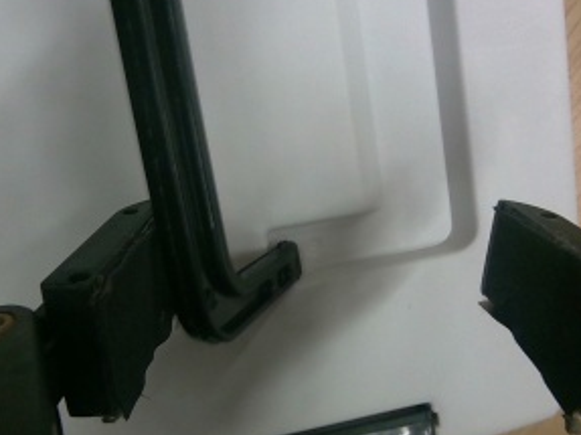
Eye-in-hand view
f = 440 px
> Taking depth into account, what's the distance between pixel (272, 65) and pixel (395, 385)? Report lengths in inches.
About 3.8 in
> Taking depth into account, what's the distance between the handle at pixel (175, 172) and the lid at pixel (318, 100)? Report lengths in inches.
About 2.3 in
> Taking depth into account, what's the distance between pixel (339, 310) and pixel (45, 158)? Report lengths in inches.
About 3.5 in
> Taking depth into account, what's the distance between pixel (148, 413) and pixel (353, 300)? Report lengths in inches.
About 2.6 in
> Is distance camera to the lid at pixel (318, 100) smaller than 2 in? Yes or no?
No
